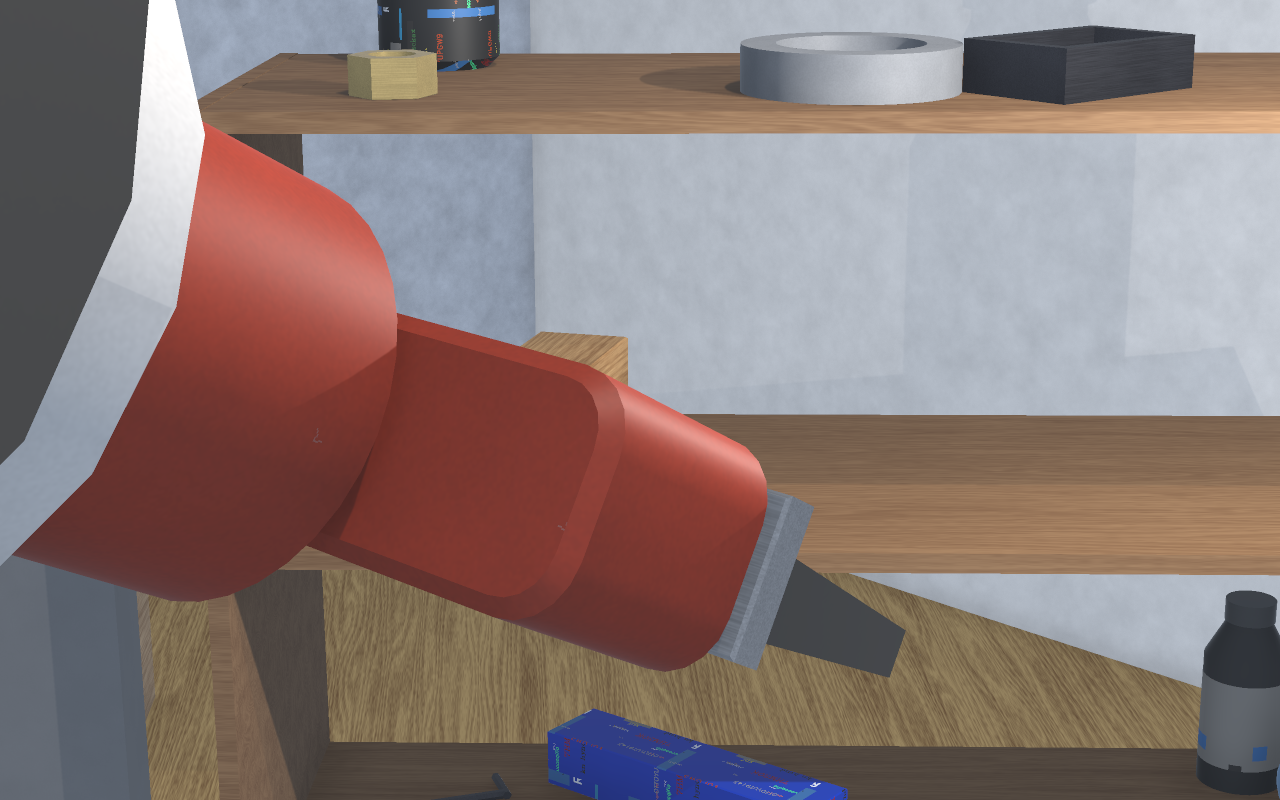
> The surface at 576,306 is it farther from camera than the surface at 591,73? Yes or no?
yes
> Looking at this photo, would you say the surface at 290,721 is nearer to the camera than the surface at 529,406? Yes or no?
no
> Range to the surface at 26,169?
16.6 cm
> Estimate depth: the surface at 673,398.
388.2 cm
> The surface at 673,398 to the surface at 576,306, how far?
29.1 cm
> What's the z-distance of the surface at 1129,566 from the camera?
106.7 cm
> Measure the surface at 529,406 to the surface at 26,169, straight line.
7.3 cm
